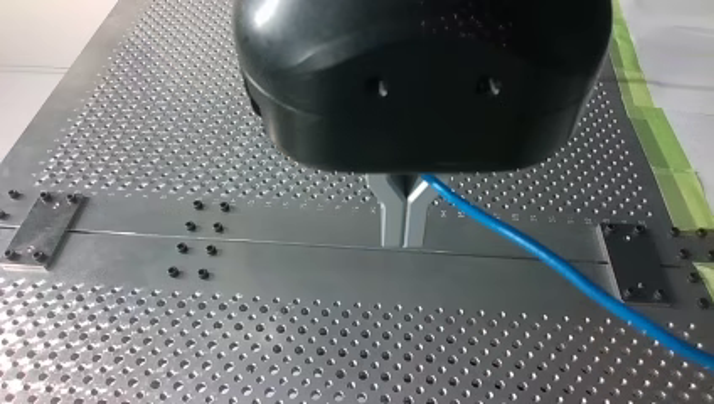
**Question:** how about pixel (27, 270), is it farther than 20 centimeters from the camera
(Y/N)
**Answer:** Y

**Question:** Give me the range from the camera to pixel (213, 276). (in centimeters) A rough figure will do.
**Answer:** Approximately 52 centimeters

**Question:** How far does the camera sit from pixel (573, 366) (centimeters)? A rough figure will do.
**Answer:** Approximately 46 centimeters

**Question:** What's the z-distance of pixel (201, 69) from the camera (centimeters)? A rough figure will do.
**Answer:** Approximately 74 centimeters

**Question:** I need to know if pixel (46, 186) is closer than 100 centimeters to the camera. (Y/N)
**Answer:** Y

